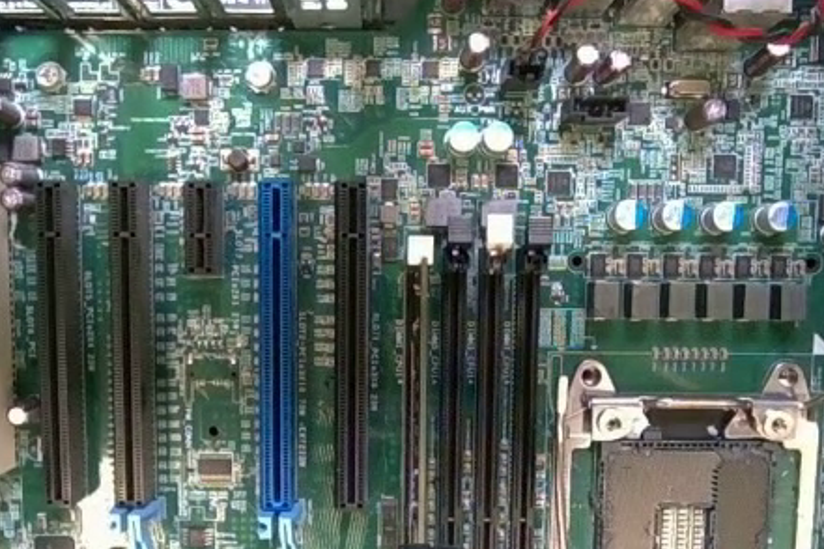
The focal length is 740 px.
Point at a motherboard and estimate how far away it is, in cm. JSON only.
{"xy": [225, 445], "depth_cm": 21.0}
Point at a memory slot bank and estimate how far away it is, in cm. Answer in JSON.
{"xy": [473, 396], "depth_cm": 20.6}
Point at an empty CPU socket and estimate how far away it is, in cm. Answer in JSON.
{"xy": [684, 508], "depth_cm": 21.0}
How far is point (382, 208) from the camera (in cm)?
20.3
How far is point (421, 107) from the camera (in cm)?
20.1
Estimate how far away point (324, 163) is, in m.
0.203
